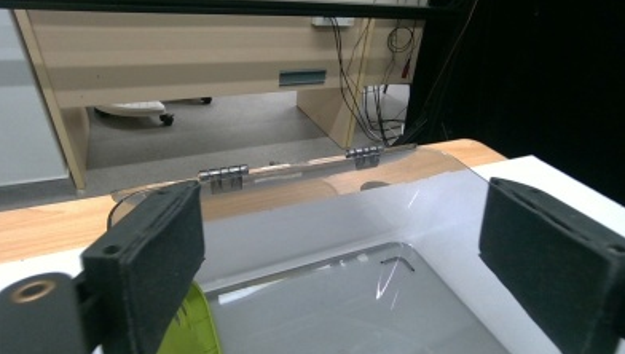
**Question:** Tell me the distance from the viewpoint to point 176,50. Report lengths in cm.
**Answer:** 119.8 cm.

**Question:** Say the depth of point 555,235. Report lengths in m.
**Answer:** 0.071 m.

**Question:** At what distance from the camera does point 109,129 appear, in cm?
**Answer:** 170.7 cm.

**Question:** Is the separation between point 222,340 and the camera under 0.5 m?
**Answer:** Yep.

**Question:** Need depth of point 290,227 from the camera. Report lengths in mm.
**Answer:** 258 mm.

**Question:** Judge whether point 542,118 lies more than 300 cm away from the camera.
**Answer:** Nope.

